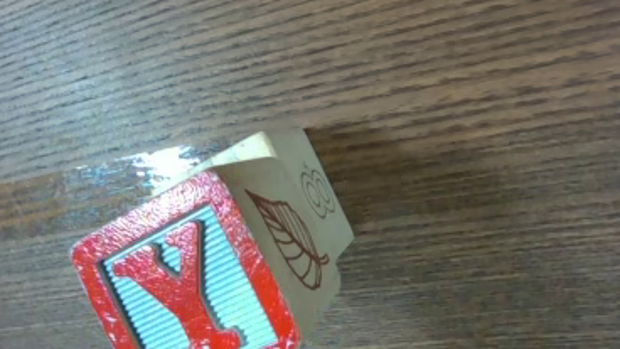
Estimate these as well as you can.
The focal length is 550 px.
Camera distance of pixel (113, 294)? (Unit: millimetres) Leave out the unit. 82
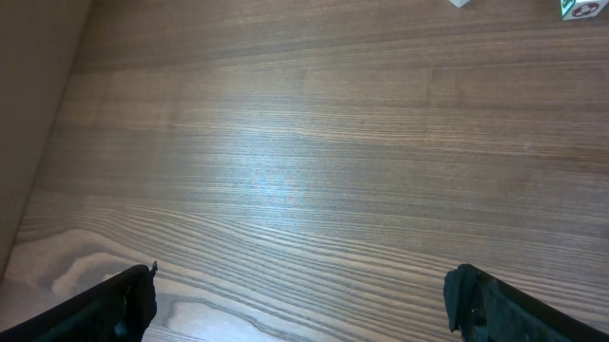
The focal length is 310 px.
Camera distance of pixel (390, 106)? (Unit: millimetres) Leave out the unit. 384
